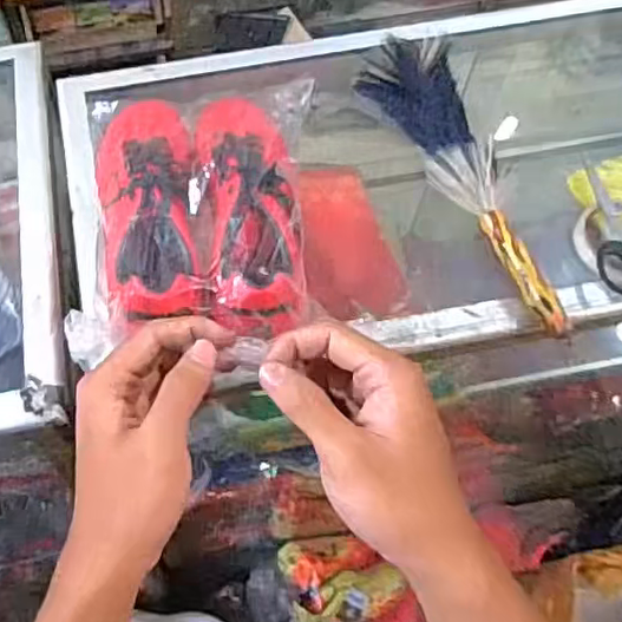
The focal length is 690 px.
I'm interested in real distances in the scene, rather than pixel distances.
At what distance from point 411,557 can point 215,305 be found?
20.7 centimetres

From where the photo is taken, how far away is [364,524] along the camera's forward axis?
0.356 metres

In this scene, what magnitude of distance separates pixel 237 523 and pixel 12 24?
132.7 centimetres

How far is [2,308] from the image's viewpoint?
1.954 ft

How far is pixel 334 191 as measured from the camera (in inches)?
33.69

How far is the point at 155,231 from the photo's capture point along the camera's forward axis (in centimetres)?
48.7

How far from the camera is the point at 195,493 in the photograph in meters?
1.276

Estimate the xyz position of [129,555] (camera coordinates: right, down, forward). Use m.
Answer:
(-0.091, 0.118, 0.339)

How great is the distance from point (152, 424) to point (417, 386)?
0.445 ft

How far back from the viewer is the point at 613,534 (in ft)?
4.377

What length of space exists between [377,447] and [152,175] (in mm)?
289

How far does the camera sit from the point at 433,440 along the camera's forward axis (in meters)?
0.372

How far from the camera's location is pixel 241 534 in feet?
4.200

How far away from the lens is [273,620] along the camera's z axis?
4.089 ft

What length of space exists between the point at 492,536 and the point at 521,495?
0.087 metres

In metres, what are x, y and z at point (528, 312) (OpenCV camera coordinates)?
(0.167, -0.003, 0.601)

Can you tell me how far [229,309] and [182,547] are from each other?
917 mm

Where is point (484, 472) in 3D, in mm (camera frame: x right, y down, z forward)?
(289, 277, 1333)
